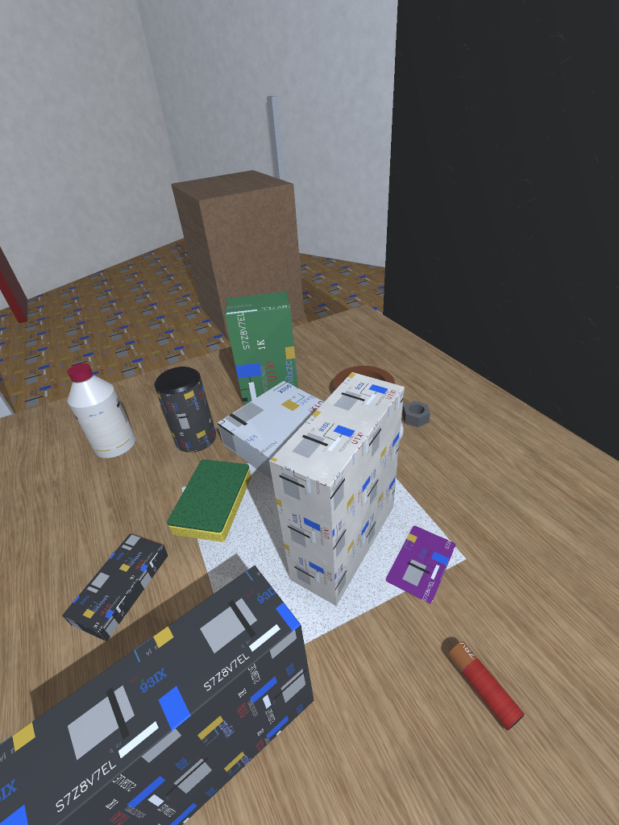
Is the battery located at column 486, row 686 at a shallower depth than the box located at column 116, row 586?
yes
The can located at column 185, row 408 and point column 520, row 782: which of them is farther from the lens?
the can located at column 185, row 408
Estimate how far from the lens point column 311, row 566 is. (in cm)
43.6 centimeters
